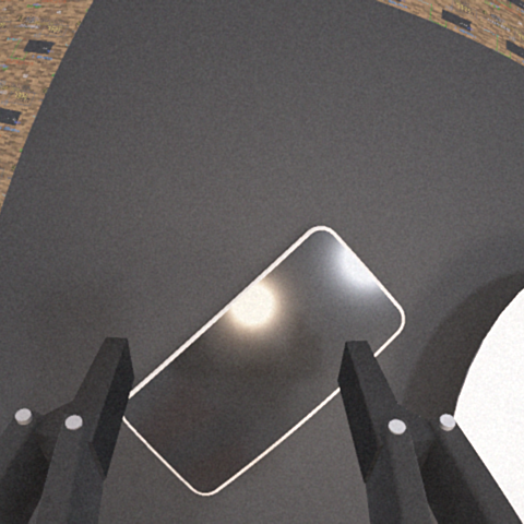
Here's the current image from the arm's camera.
**Question:** Please report the left/right offset of the phone at [262, 362] from the gripper. (in m)
**Answer:** right 0.013 meters

**Question:** Please estimate the fingertips' distance from point [404, 180]. (in m)
**Answer:** 0.154 meters

**Question:** What movement along the gripper's own three axes takes its tips to point [92, 35] (m)?
**Answer:** left 0.098 meters, up 0.119 meters, forward 0.173 meters

**Question:** Determine the displacement, expressed in the gripper frame, that brings the fingertips to point [297, 376]. (in m)
**Answer:** right 0.032 meters, down 0.058 meters, forward 0.055 meters

**Question:** Before grasping, in my camera's picture, do I need to go up or down to point straight at the phone at [262, 362]?
**Answer:** down

**Question:** After a 0.04 meters push forward along its pointing axis, is the end effector still shy of the phone at [262, 362]? Write 1 for yes and 0 for no.
**Answer:** 1

